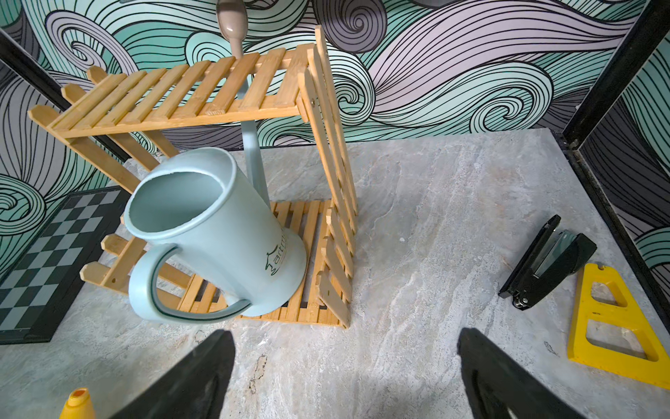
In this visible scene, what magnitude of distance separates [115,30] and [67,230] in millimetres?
408

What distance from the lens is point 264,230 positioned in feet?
0.95

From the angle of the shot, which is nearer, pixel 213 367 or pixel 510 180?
pixel 213 367

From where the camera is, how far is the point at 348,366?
32.1 cm

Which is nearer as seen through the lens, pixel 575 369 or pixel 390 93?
pixel 575 369

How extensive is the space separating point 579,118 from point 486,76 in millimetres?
207

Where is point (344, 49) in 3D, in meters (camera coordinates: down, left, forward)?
(-0.281, -0.007, 0.452)

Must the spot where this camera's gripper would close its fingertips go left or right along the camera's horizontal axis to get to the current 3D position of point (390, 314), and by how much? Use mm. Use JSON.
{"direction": "right", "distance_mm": 72}

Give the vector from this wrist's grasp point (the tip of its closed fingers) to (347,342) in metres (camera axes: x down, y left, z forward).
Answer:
(0.130, -0.009, 0.241)

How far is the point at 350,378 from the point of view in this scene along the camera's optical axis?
31.3 cm

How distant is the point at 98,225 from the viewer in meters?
0.52

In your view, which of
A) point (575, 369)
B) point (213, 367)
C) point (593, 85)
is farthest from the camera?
point (593, 85)

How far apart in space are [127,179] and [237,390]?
31.1 centimetres

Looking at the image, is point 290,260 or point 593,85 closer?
point 290,260

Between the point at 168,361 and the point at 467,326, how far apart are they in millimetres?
445

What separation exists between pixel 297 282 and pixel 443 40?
46.3 cm

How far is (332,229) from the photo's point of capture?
0.878 ft

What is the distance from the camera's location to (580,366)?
0.28m

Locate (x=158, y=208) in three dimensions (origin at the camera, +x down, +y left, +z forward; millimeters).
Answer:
(2, 200, 257)

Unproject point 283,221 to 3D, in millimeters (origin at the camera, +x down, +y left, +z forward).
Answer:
(27, 110, 453)

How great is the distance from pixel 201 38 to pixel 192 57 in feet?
0.17

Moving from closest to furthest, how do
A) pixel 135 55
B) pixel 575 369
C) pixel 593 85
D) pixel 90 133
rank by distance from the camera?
pixel 90 133 < pixel 575 369 < pixel 593 85 < pixel 135 55

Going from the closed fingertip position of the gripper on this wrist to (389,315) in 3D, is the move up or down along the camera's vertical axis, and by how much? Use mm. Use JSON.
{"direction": "down", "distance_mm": 98}

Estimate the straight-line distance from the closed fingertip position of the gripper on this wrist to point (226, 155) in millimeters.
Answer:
224

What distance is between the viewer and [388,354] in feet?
1.05

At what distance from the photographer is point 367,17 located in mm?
409

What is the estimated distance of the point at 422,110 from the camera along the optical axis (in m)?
0.52
